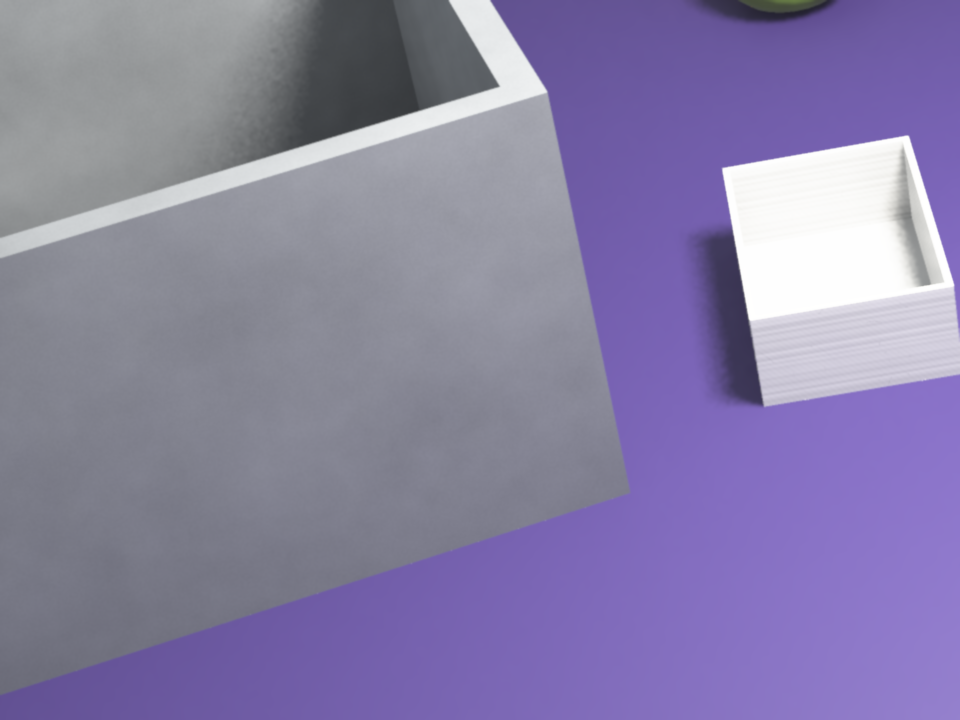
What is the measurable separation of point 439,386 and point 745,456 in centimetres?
12.5

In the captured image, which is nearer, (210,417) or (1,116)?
(210,417)

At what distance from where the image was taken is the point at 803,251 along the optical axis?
1.03 meters

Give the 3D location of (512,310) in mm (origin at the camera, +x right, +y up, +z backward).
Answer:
(11, 17, -877)

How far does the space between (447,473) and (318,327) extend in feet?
0.27

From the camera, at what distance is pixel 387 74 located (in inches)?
43.14

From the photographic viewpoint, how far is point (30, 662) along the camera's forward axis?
2.964 feet

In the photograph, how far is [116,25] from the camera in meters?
1.05

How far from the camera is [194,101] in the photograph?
108.0 centimetres

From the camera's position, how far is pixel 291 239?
2.757 feet

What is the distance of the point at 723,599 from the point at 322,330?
16.6 centimetres

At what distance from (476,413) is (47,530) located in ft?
0.51

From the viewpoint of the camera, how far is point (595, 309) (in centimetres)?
103.3

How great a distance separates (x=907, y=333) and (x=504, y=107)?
7.76 inches

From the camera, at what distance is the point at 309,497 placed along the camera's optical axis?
89.6 cm

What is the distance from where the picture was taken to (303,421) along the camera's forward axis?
87.9 centimetres

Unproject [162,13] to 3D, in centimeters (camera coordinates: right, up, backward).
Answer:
(-13.2, 14.4, -105.5)

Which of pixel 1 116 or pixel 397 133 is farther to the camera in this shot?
pixel 1 116

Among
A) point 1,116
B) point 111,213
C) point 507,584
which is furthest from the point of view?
point 1,116

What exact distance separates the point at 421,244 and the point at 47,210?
0.29m

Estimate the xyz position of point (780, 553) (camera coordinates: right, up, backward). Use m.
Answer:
(0.105, -0.068, -0.887)

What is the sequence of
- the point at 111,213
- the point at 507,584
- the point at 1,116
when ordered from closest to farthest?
the point at 111,213 → the point at 507,584 → the point at 1,116
